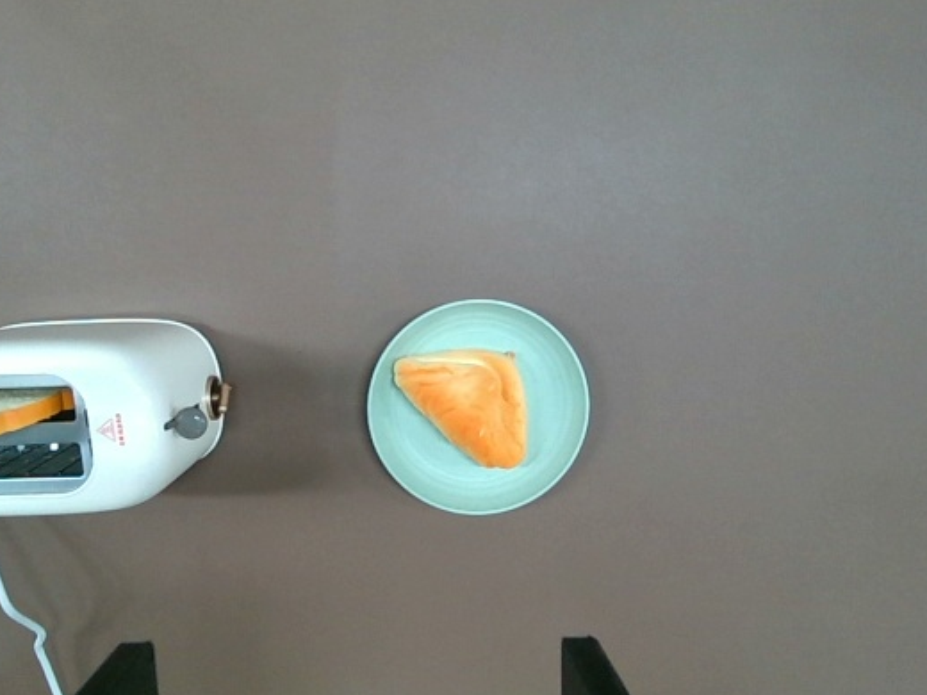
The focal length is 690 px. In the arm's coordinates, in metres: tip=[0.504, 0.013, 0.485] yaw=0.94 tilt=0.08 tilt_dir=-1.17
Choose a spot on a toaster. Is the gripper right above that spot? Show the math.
Toaster: at (148, 387)
Where the gripper would land: (423, 352)
Error right in the picture ≈ -0.192 m
Error up in the picture ≈ -0.004 m
Picture right, in the arm's axes = (cos(yaw), sin(yaw)) = (cos(0.94), sin(0.94)) = (0.590, 0.808)
Picture up, in the arm's axes = (-sin(yaw), cos(yaw)) = (-0.808, 0.590)
Move = error right × picture right + error up × picture up = -0.192 × (0.590, 0.808) + (-0.004) × (-0.808, 0.590) = (-0.110, -0.157) m
New position = tip + move = (0.504, 0.013) + (-0.110, -0.157) = (0.394, -0.144) m
Distance to move = √((-0.110)² + (-0.157)²) = 0.192 m
Lined up (within 0.02 m)? 0.192 ≥ 0.02, so no
